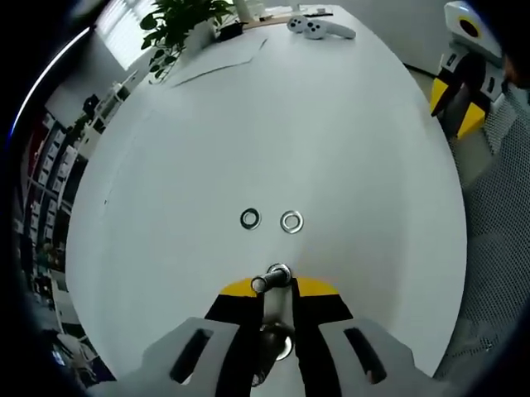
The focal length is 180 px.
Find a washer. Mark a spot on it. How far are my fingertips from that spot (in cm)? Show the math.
Where the fingertips would meet: pixel (271, 268), depth: about 12.4 cm
Washer: pixel (291, 214), depth: about 15.1 cm
Forward = object depth - fingertip depth = 15.1 - 12.4 = 2.7 cm
Right of the fingertips: about 1.7 cm
Down from the fingertips: about -3.9 cm
Straight-line distance = sqrt(forward^2 + right^2 + down^2) = sqrt(2.7^2 + 1.7^2 + (-3.9)^2) = 5.0 cm
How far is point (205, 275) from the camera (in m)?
0.15
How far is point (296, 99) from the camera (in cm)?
20.2
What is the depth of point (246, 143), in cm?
19.2
